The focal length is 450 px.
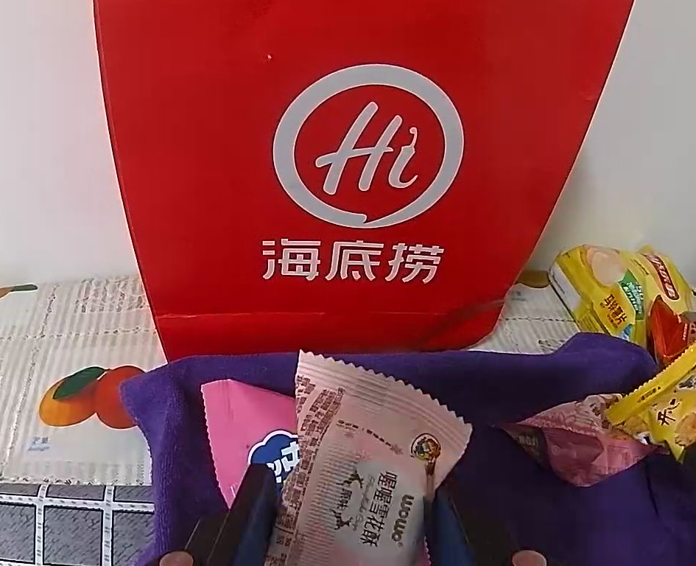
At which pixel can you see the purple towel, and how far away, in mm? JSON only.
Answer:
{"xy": [565, 513], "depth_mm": 227}

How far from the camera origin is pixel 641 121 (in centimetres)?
33.9

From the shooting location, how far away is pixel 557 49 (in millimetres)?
167

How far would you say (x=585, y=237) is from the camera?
425mm

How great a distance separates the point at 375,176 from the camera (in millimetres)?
202

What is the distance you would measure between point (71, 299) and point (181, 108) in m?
0.225

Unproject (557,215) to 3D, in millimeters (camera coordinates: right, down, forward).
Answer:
(198, -70, 399)

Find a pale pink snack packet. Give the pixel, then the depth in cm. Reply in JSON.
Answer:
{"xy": [351, 513], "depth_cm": 9.8}

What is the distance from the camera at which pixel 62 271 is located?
325 millimetres

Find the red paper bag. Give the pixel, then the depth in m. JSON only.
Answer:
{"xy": [359, 107], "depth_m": 0.178}

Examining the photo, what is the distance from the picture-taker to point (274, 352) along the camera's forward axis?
27.1cm

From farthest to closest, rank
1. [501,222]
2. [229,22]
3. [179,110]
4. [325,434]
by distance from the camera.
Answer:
1. [501,222]
2. [179,110]
3. [229,22]
4. [325,434]

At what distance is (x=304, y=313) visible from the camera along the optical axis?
0.853 feet

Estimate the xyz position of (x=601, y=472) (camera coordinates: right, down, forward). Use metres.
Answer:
(0.154, 0.108, 0.224)

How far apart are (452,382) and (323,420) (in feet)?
0.559

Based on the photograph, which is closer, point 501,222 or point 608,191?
point 501,222

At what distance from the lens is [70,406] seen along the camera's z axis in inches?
9.63

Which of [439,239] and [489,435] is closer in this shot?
[439,239]

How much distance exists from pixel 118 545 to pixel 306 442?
162 millimetres

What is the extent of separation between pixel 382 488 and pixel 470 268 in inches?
6.84
